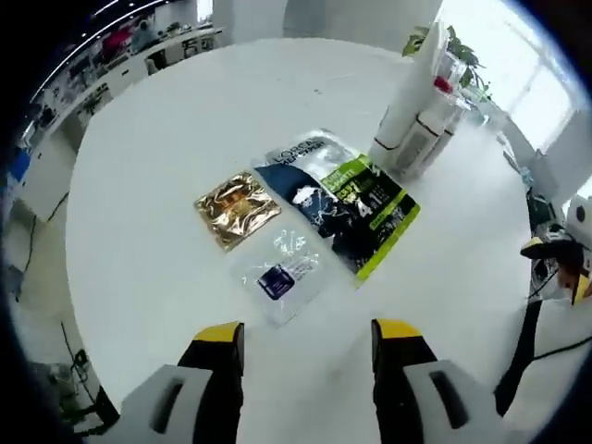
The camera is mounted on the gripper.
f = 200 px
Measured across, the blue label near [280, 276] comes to 2.3 cm.
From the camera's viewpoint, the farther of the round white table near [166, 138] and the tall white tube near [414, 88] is the round white table.
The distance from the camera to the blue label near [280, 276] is 15.0 cm.
